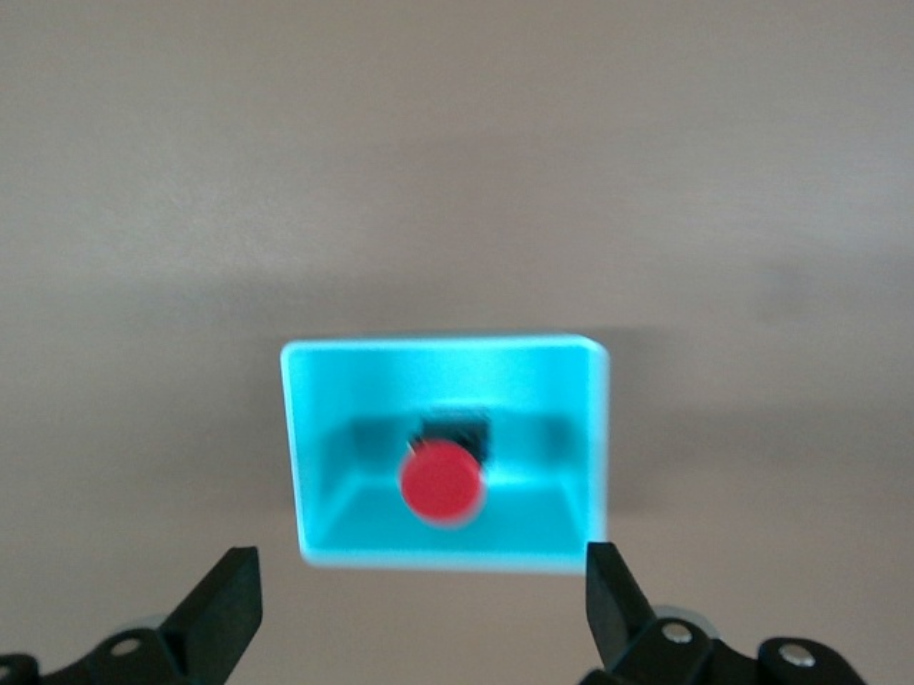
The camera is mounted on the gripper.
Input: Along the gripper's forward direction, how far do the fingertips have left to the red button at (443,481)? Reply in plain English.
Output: It's 8.1 centimeters.
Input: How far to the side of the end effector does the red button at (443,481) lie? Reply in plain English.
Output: 0.2 centimeters right or so.
